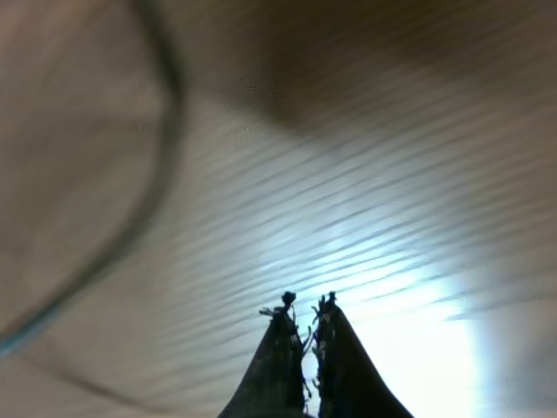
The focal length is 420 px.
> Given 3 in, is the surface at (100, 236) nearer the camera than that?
No
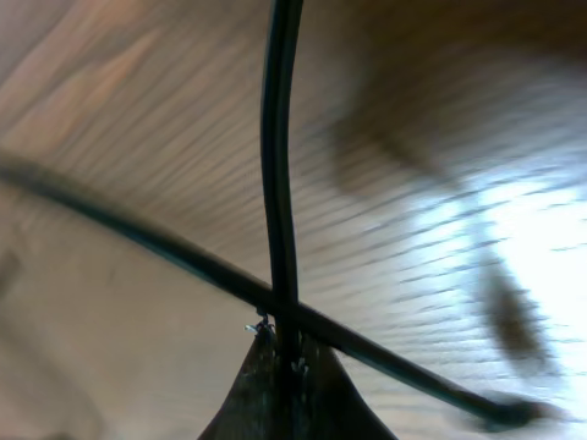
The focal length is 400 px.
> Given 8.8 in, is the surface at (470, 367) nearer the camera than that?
Yes
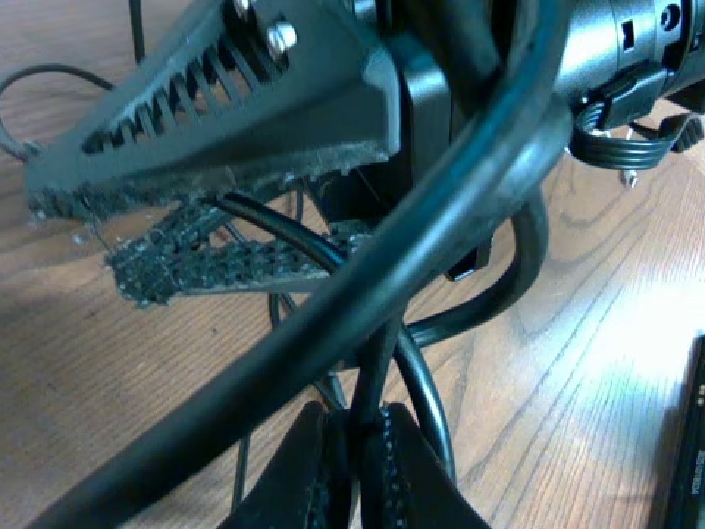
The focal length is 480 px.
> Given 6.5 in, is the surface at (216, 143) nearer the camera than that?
Yes
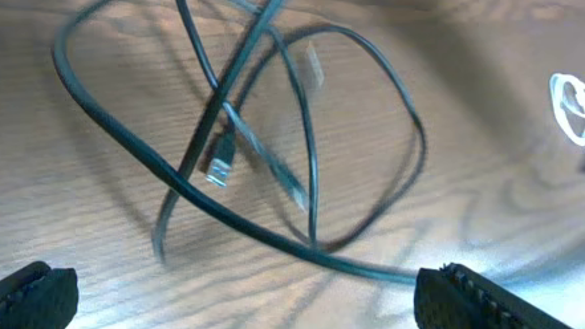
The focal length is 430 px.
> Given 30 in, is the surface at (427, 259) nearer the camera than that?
Yes
